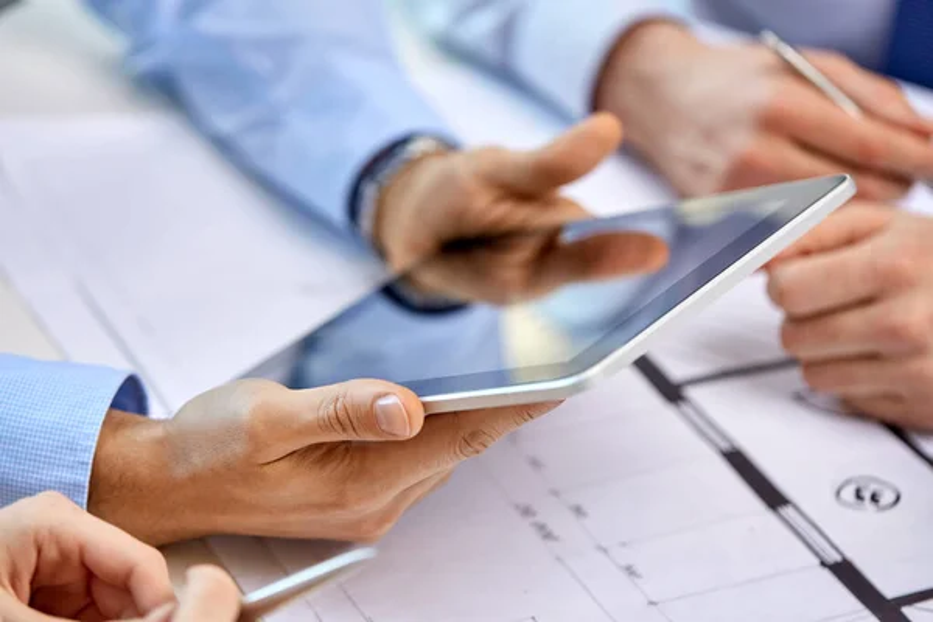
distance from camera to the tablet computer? About 66.3 centimetres.
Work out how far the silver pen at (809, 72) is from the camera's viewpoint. That's 87.1 centimetres.
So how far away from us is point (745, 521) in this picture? Close to 66.7 centimetres.
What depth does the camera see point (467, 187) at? Depth: 82.2 centimetres.
